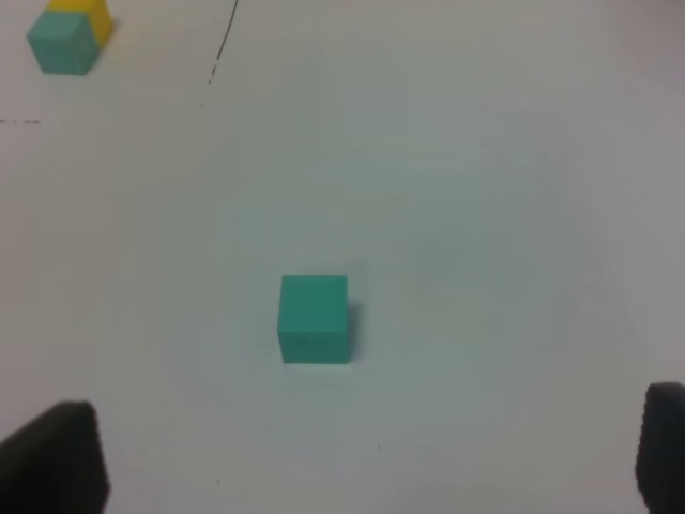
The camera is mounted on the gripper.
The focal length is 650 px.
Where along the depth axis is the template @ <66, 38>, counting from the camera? About 0.539 m.
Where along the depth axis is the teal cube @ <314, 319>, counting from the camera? About 0.377 m.
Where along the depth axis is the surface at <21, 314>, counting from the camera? About 0.416 m.
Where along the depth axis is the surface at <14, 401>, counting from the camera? About 0.378 m.
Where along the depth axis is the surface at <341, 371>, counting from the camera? About 0.393 m.
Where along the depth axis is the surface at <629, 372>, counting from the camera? About 0.395 m.
